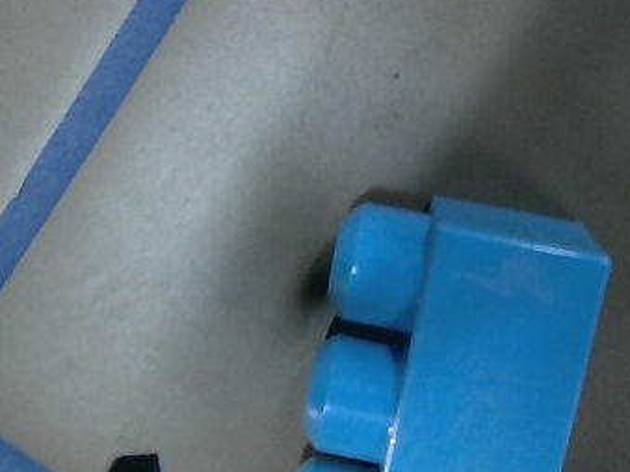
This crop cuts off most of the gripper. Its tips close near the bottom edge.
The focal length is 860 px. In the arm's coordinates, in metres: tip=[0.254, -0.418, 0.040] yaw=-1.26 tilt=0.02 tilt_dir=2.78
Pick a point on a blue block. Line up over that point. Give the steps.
Blue block: at (445, 433)
Going straight down, the gripper lands at: (421, 405)
Error right in the picture ≈ 0.005 m
Error up in the picture ≈ -0.006 m
Picture right, in the arm's axes = (cos(yaw), sin(yaw)) = (cos(-1.26), sin(-1.26)) = (0.306, -0.952)
Picture up, in the arm's axes = (-sin(yaw), cos(yaw)) = (0.952, 0.306)
Move = error right * picture right + error up * picture up = 0.005 * (0.306, -0.952) + (-0.006) * (0.952, 0.306) = (-0.004, -0.007) m
Target = tip + move = (0.254, -0.418) + (-0.004, -0.007) = (0.250, -0.425) m
Distance to move = sqrt((-0.004)^2 + (-0.007)^2) = 0.008 m
Lined up before moving (within 0.02 m)? 0.008 < 0.02, so yes
